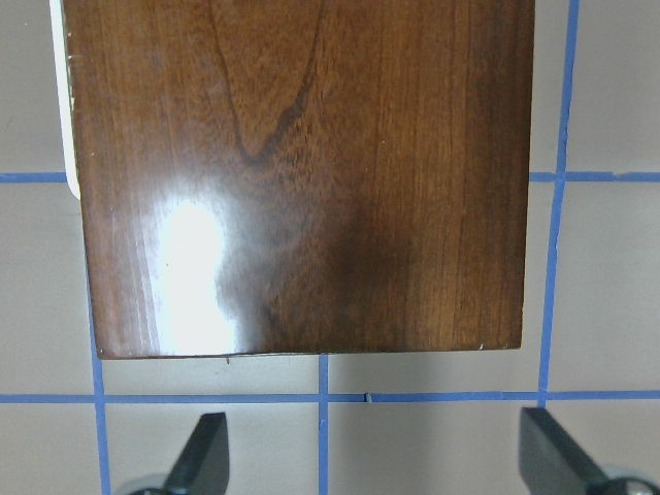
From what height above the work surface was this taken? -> 49.2 cm
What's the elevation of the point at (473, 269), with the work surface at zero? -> 21.5 cm
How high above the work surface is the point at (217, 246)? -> 21.5 cm
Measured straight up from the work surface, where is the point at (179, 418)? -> 0.0 cm
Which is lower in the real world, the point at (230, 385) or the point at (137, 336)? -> the point at (230, 385)
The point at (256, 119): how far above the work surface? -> 21.0 cm
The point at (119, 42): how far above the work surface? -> 20.7 cm
